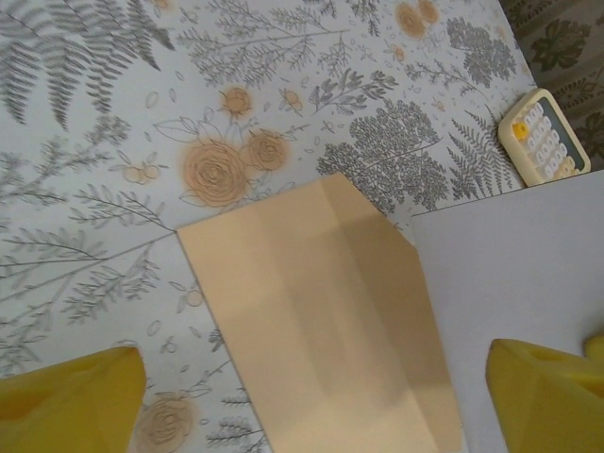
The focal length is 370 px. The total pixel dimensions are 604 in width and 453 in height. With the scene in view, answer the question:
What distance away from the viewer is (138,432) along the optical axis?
17.9cm

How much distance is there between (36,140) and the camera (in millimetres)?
186

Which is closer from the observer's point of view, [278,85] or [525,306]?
[525,306]

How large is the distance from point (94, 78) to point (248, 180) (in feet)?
0.343

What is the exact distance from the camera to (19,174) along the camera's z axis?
0.179 meters

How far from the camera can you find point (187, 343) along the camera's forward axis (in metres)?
0.200

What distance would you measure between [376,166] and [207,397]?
0.209 meters

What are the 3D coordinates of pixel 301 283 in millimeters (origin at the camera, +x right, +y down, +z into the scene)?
(-2, 37, 242)

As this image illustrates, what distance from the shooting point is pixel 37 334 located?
0.552 ft

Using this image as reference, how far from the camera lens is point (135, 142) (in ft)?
0.690

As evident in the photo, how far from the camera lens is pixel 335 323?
0.813 ft

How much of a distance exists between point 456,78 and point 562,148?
6.31 inches

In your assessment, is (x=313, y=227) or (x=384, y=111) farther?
(x=384, y=111)

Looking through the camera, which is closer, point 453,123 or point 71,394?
point 71,394

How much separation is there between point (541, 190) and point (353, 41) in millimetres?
232

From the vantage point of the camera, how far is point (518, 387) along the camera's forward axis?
80 mm

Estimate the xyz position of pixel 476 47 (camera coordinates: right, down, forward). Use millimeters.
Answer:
(203, -213, 433)
